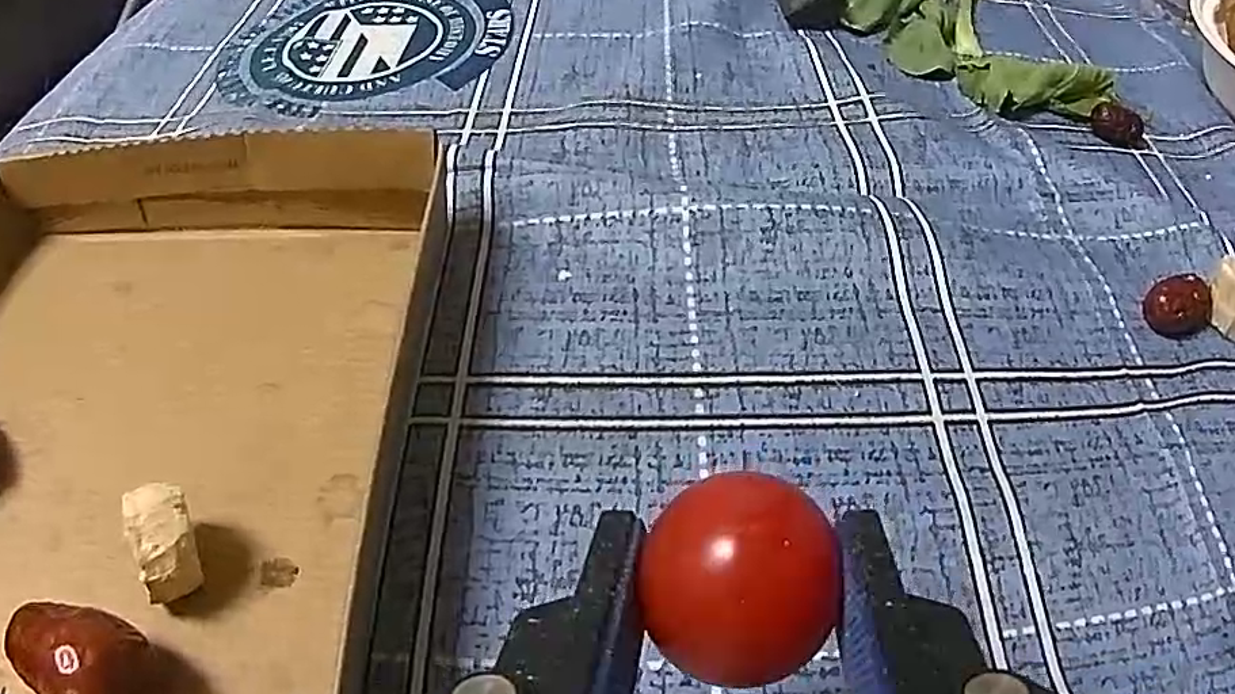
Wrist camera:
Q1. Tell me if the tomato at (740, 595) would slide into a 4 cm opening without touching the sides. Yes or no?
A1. yes

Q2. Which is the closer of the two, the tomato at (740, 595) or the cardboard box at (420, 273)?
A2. The tomato is nearer.

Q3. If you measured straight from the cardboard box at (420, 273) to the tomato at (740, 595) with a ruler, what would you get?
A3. My estimate is 155 mm.

